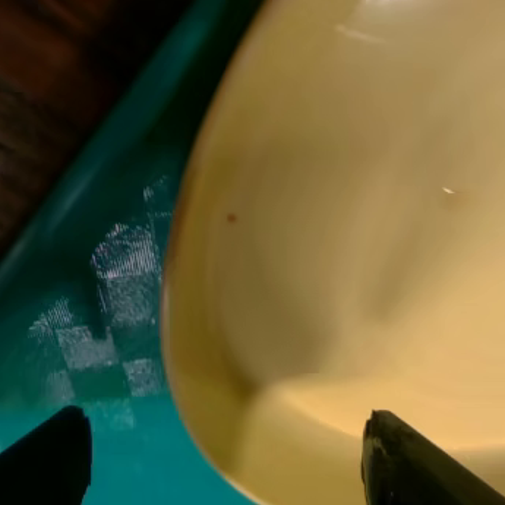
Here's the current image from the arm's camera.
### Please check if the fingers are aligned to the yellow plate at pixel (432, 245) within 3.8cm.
No

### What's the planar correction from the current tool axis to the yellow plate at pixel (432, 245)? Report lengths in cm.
4cm right, 3cm up

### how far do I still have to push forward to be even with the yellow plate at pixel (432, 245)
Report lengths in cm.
About 2cm

